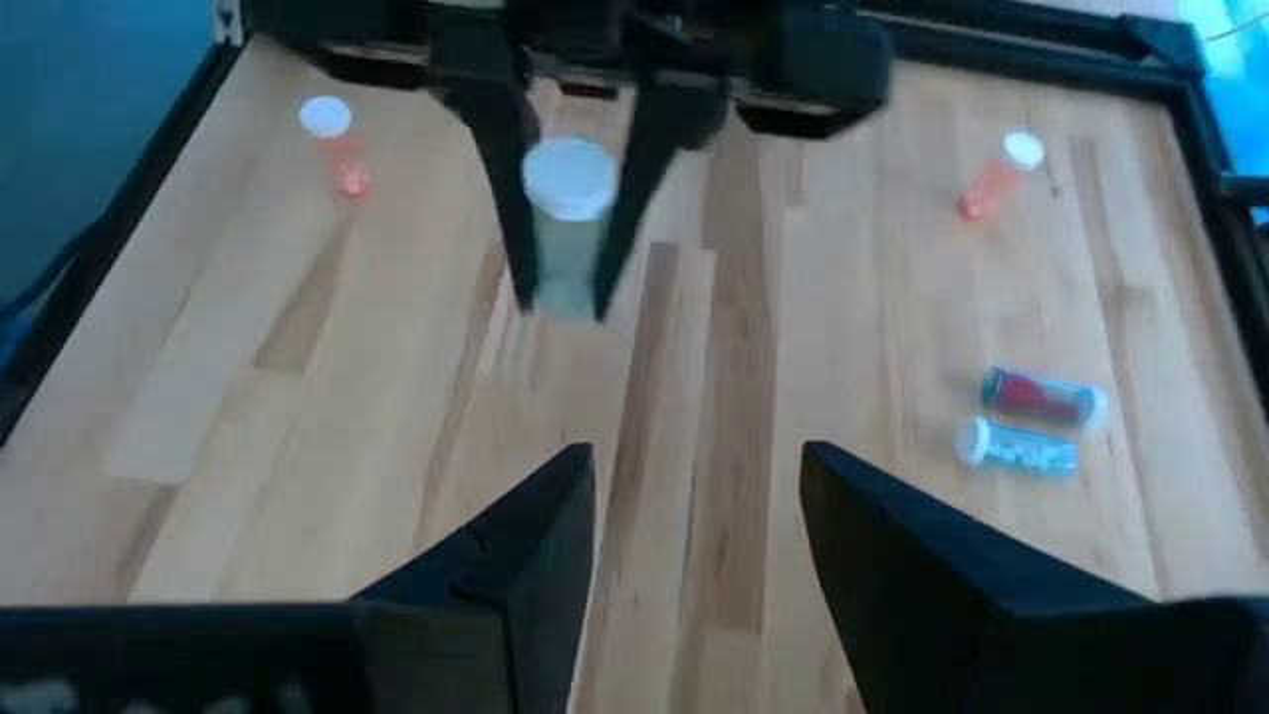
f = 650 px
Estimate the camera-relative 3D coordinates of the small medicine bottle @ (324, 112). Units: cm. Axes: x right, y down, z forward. (-18.7, -14.2, 36.8)
